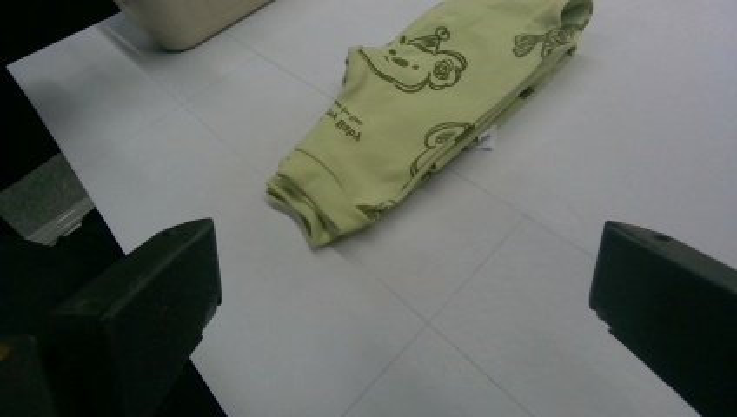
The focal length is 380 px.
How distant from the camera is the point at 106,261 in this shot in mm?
286

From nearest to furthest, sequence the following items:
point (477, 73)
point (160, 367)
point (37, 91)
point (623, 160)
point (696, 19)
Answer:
point (160, 367) → point (623, 160) → point (477, 73) → point (696, 19) → point (37, 91)

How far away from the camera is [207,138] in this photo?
322 millimetres

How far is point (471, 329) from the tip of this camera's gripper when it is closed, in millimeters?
118

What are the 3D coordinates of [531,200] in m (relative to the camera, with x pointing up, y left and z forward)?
(0.006, -0.106, 0.242)

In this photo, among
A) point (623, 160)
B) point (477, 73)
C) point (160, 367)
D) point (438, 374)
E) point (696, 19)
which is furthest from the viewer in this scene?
point (696, 19)

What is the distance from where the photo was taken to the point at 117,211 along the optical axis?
0.953ft

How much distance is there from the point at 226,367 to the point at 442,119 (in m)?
0.205

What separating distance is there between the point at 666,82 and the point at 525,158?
0.131 metres

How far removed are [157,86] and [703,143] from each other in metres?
0.458

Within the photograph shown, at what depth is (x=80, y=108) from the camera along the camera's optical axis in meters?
0.375

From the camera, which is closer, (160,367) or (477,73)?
(160,367)

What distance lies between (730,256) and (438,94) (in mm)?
196

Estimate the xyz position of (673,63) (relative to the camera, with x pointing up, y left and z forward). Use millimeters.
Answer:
(113, -238, 290)

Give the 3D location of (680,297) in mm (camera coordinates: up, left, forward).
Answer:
(-17, -58, 70)

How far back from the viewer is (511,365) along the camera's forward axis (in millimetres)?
191

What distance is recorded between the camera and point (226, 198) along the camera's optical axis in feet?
0.921

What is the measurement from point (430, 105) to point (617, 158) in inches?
5.14

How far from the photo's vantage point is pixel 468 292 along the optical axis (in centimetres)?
21.5

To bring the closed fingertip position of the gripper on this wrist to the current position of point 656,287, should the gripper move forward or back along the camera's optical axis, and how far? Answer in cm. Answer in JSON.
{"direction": "back", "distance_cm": 3.8}

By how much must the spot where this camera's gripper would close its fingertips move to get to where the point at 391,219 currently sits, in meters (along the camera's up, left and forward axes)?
(0.001, -0.008, 0.138)

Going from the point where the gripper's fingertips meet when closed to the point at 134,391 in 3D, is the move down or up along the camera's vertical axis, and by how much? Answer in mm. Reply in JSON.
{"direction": "down", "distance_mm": 21}

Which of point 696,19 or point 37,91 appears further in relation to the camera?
point 37,91

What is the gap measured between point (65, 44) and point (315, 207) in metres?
0.443

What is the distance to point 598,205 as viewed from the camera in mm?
233

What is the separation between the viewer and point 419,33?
12.25 inches
